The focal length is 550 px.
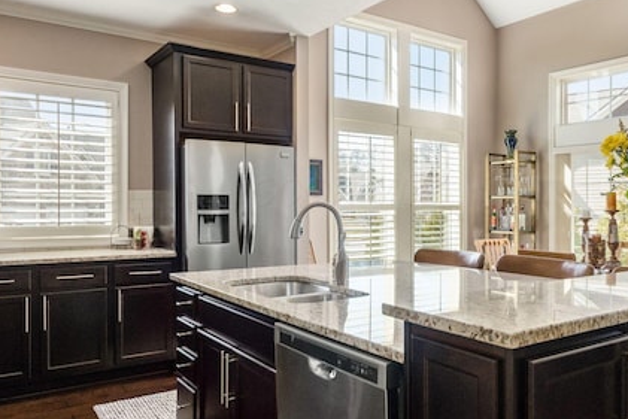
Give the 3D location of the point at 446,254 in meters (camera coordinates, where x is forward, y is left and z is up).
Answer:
(3.29, -0.81, -0.27)

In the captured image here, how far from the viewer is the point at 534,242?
6397 millimetres

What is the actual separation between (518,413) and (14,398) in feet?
11.8

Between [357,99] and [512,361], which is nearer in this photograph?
[512,361]

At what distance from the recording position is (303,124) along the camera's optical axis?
4835 millimetres

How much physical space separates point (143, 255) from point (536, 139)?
4.65 m

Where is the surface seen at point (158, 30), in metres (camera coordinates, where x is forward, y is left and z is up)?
(4.67, 1.31, 1.52)

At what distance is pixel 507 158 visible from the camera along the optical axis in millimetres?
6352

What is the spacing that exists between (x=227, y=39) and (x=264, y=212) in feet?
5.44

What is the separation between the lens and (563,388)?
4.16 feet

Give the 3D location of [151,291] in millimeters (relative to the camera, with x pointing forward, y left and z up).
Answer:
(4144, 1197, -605)

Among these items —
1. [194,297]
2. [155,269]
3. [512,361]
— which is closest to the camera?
[512,361]

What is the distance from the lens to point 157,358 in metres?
4.18

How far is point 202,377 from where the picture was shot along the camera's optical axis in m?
2.54

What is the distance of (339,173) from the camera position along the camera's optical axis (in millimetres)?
5431

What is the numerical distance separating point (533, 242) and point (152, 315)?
446 cm

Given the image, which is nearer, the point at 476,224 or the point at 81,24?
the point at 81,24

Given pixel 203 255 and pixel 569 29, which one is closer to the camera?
pixel 203 255

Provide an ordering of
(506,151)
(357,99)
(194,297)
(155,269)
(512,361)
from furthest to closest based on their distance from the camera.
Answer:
1. (506,151)
2. (357,99)
3. (155,269)
4. (194,297)
5. (512,361)

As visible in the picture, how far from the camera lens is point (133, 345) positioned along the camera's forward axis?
161 inches

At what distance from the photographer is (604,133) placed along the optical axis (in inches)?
219

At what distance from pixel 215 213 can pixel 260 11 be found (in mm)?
1604

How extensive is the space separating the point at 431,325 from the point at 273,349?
0.76 m
